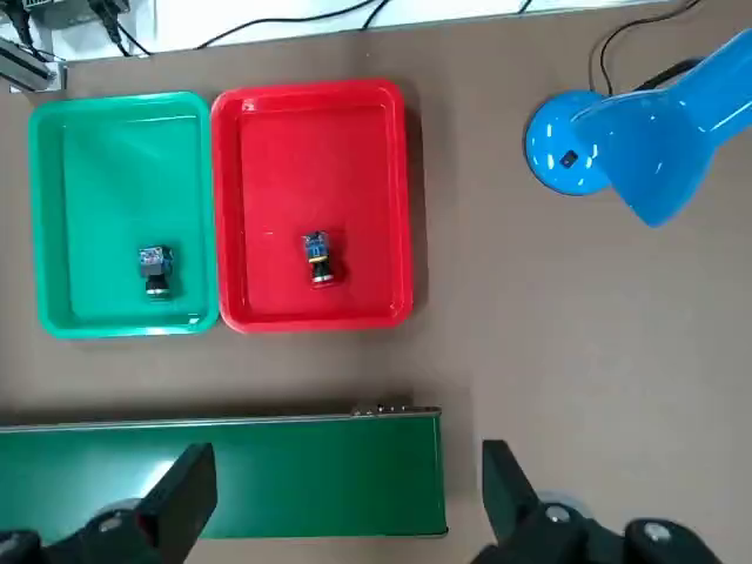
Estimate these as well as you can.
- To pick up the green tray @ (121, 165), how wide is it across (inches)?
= 10.0
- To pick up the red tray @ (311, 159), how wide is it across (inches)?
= 10.1
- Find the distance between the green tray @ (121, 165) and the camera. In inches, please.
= 25.7
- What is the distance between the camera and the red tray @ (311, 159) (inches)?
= 25.0
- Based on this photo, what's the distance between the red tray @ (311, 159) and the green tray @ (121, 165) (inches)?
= 11.0
